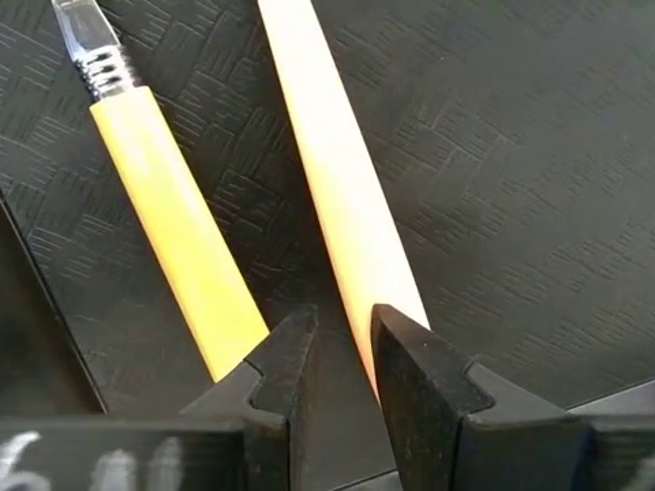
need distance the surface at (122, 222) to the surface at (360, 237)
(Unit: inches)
2
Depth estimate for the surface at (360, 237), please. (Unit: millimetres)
103
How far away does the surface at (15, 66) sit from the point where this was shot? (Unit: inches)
4
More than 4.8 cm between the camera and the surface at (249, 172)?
yes
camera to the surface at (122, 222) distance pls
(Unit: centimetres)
10
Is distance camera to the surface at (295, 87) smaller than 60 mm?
no
